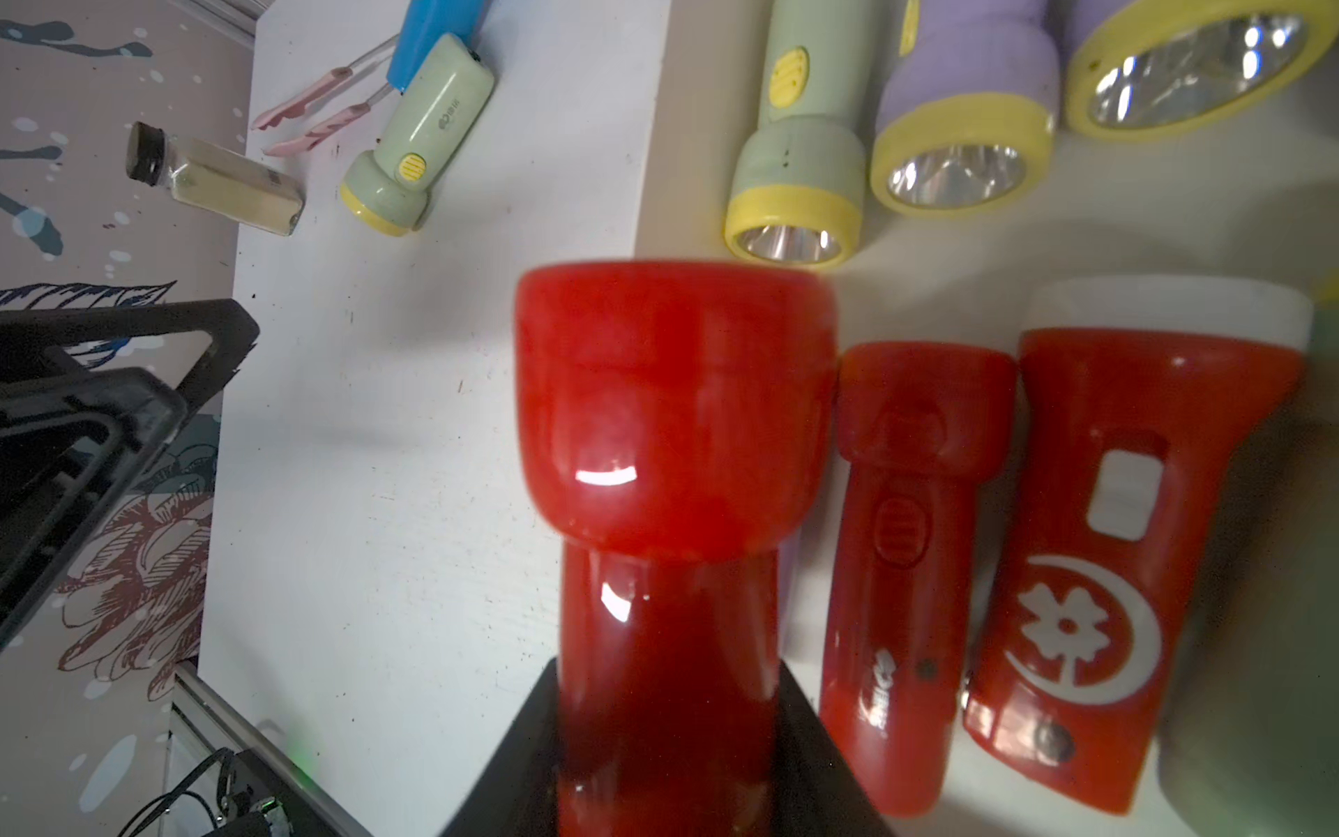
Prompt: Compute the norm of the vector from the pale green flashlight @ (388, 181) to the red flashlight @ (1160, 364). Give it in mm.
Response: 368 mm.

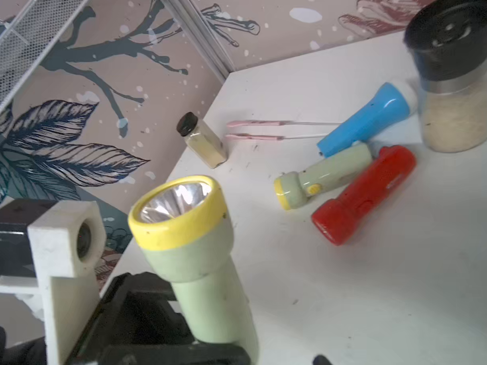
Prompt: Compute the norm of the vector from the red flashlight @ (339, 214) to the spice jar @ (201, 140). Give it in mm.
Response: 291 mm.

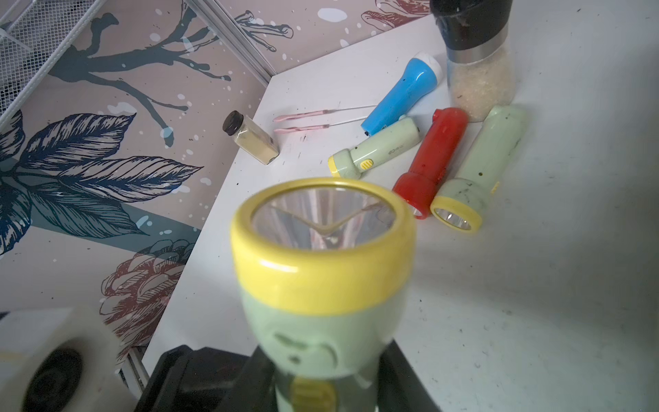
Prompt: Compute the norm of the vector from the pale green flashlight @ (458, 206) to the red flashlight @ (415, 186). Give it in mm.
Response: 47 mm.

